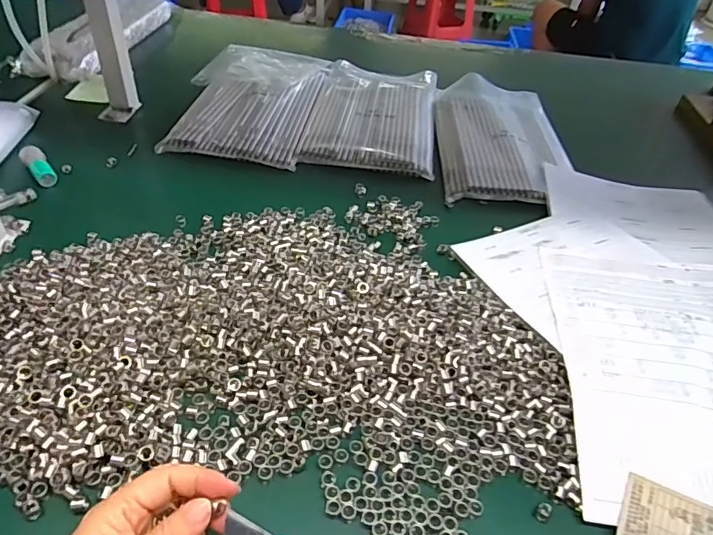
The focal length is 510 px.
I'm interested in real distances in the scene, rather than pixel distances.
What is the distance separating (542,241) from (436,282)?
0.491ft

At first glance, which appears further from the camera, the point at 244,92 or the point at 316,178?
the point at 244,92

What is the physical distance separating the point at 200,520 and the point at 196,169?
489 mm

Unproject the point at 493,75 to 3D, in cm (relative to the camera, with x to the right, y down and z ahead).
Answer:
(28.3, -39.6, 105.7)

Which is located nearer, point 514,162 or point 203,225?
point 203,225

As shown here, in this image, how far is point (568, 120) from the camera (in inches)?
38.59

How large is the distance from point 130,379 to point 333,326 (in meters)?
0.168

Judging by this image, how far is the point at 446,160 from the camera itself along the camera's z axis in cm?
70.1

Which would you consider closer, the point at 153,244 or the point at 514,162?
the point at 153,244

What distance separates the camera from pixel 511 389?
42.7cm

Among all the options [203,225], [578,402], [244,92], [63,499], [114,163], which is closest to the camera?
[63,499]

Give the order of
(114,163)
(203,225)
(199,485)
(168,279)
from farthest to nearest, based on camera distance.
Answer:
(114,163) > (203,225) > (168,279) > (199,485)

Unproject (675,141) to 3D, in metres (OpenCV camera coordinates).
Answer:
(0.567, -0.223, 0.912)

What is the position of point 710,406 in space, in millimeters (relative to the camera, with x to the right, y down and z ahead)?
(283, 111, 411)

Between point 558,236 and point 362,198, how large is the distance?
23.5 cm

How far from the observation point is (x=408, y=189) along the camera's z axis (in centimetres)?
66.6

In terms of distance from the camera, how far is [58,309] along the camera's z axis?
1.453 feet

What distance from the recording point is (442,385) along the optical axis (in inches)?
16.74

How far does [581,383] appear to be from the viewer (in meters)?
0.419

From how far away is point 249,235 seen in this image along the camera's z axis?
22.09 inches

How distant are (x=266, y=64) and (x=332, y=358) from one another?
2.020 ft

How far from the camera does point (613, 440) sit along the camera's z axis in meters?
0.390

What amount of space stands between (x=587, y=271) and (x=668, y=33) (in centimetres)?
237.9
